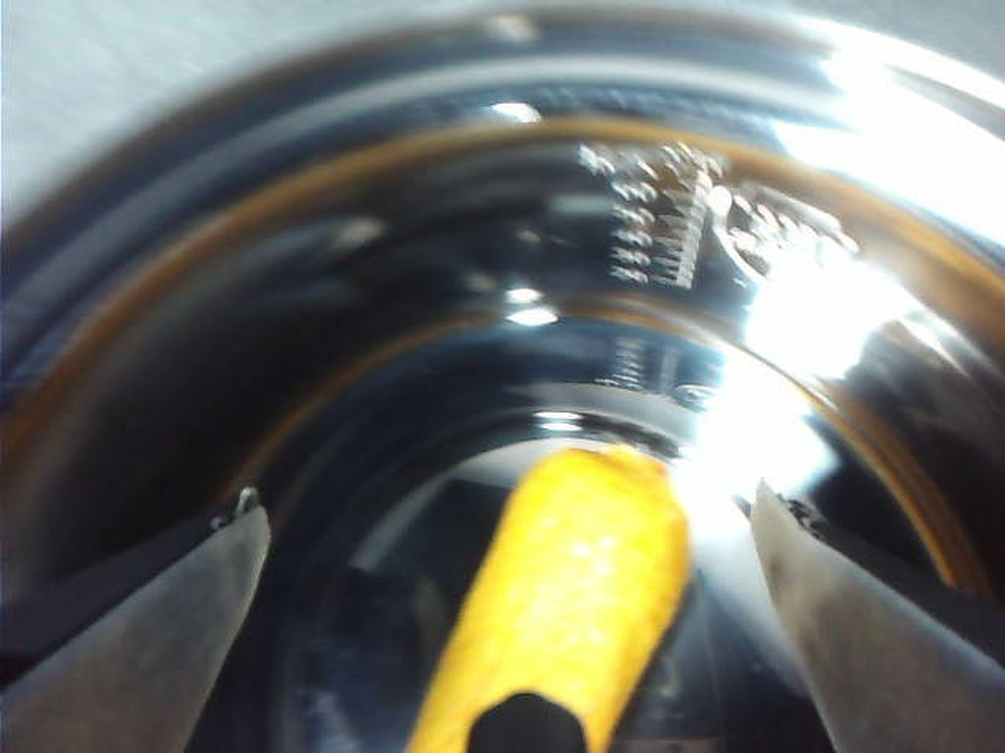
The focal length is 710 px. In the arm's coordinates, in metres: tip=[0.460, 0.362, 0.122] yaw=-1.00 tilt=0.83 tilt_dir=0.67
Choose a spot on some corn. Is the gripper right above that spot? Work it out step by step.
Corn: at (572, 590)
Going straight down, the gripper lands at: (521, 529)
Error right in the image ~ 0.012 m
Error up in the image ~ -0.021 m
Image right, in the arm's axes = (cos(yaw), sin(yaw)) = (cos(-1.00), sin(-1.00)) = (0.540, -0.841)
Image up, in the arm's axes = (-sin(yaw), cos(yaw)) = (0.841, 0.540)
Move = error right * image right + error up * image up = 0.012 * (0.540, -0.841) + (-0.021) * (0.841, 0.540) = (-0.011, -0.021) m
New position = tip + move = (0.460, 0.362) + (-0.011, -0.021) = (0.449, 0.341) m
Distance to move = sqrt((-0.011)**2 + (-0.021)**2) = 0.024 m
Lined up (within 0.02 m)? 0.024 >= 0.02, so no
